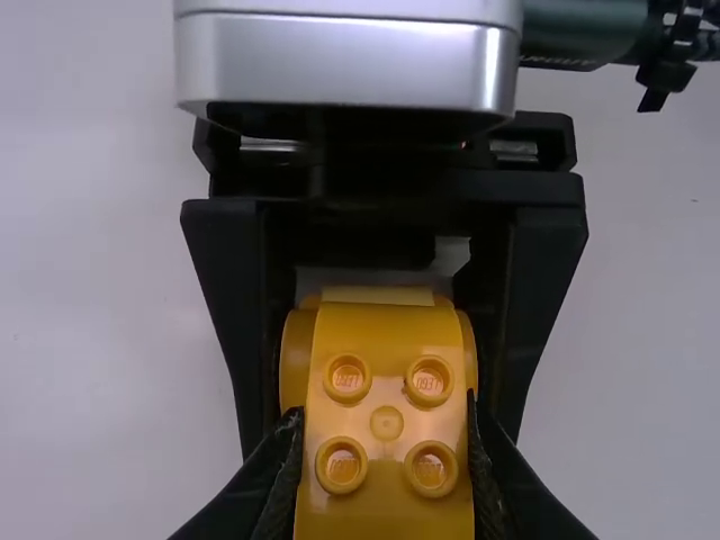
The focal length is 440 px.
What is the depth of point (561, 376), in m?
0.15
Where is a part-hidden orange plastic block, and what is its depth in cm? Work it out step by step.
Position in the image: (380, 370)
Edges: (306, 414), (466, 414)
Span in pixels = 466 − 306 = 160 px
Physical span ≈ 3.2 cm
Distance = focal length × physical span / span in pixels = 440 × 3.2 / 160 = 8.8 cm
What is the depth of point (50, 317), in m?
0.16
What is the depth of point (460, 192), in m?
0.11
